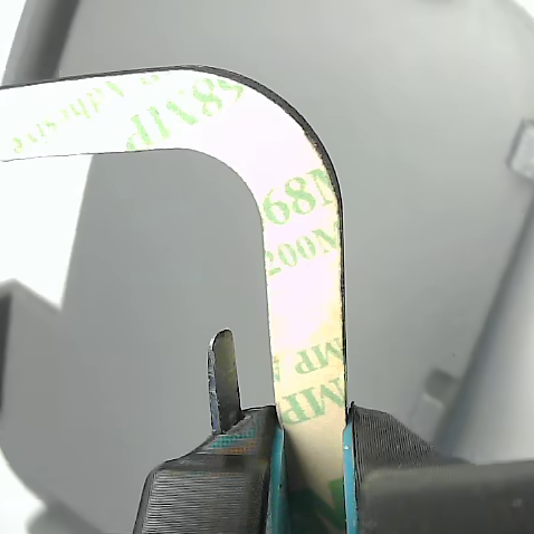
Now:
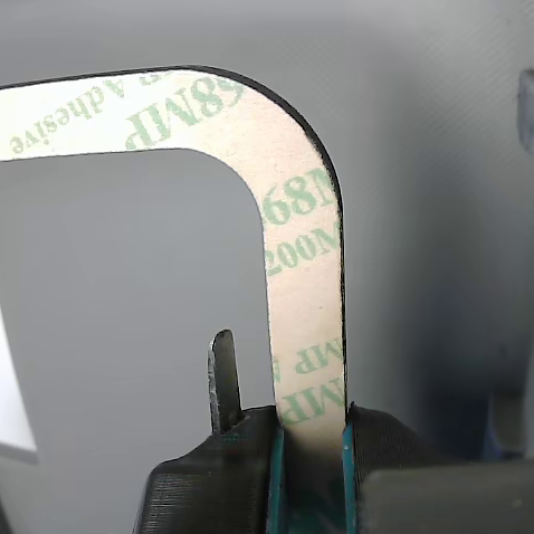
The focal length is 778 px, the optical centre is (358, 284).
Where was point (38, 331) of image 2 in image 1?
[113, 197]
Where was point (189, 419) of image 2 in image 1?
[196, 307]
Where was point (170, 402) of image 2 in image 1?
[188, 288]
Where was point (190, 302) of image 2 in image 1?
[239, 212]
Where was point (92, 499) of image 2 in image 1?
[84, 355]
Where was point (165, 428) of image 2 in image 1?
[174, 309]
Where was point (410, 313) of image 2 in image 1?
[392, 275]
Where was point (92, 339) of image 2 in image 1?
[152, 217]
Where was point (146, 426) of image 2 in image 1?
[160, 302]
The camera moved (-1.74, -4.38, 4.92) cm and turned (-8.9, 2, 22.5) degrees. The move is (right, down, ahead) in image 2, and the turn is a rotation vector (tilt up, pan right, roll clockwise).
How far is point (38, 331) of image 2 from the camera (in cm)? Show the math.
In image 1: (113, 197)
Lens distortion: too large to triangulate
Depth by eye ≈ 19.1 cm
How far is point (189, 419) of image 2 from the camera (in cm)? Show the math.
In image 1: (196, 307)
Lens distortion: too large to triangulate
Depth by eye ≈ 19.4 cm
